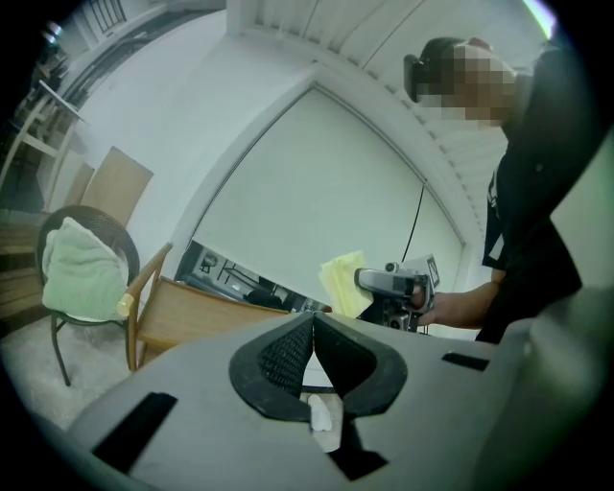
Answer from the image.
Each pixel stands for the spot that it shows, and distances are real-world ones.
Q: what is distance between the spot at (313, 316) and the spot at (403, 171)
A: My estimate is 1846mm.
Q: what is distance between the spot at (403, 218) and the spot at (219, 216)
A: My estimate is 1640mm.
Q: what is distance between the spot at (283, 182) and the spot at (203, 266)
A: My estimate is 1415mm.
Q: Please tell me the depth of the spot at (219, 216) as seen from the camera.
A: Close to 859mm.
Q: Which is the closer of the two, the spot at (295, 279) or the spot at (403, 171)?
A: The spot at (295, 279), I think.
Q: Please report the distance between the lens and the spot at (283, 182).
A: 983mm.
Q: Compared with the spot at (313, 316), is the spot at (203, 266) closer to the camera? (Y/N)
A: N
